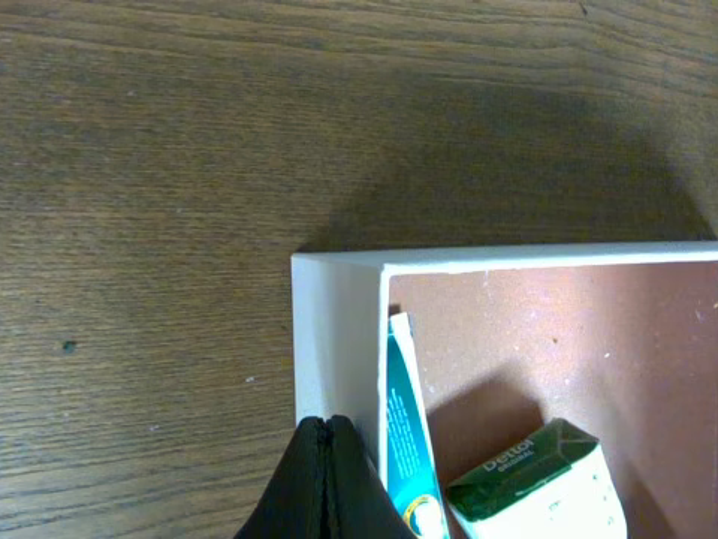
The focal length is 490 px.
measured depth of the spot at pixel <278, 183> - 171 millimeters
depth order the spot at pixel <434, 427> vs the spot at pixel <3, 351> - farther - the spot at pixel <434, 427>
estimated depth of the spot at pixel <611, 27> - 204 millimeters
depth to the spot at pixel <313, 226> - 174 millimeters
the spot at pixel <235, 29> depth estimate - 165 millimeters
the spot at pixel <450, 376> distance from viewpoint - 187 millimeters
